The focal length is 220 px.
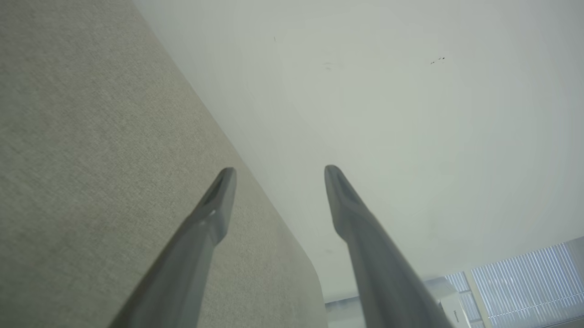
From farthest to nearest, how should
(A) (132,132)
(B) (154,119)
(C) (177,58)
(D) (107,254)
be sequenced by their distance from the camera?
(C) (177,58), (B) (154,119), (A) (132,132), (D) (107,254)

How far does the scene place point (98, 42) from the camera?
21.8cm

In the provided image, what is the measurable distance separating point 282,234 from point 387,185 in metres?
0.454

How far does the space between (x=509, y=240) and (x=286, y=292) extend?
1235 millimetres

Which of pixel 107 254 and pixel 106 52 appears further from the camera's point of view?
pixel 106 52

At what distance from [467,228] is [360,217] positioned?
3.964ft

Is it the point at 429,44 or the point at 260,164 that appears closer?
the point at 429,44

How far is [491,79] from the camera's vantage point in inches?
22.99

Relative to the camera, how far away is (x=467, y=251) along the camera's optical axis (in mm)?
1073

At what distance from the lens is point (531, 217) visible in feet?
3.024

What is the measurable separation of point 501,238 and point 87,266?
1.471 metres

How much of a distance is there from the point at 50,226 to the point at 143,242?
67mm

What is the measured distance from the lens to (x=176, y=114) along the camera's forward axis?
29.9 cm

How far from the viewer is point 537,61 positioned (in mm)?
559

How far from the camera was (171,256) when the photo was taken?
0.211ft

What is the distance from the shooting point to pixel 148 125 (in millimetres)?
240

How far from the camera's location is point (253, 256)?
1.128ft

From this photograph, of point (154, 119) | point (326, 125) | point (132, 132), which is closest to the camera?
point (132, 132)

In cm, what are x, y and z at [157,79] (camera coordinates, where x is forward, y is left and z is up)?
(29.1, 17.5, 10.3)

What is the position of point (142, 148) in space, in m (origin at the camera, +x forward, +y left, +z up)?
(0.222, 0.147, 0.009)

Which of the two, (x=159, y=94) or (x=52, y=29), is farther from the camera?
(x=159, y=94)

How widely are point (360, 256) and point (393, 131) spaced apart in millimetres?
664

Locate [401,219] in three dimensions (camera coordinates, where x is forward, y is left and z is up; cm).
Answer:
(89.1, -44.6, -24.9)
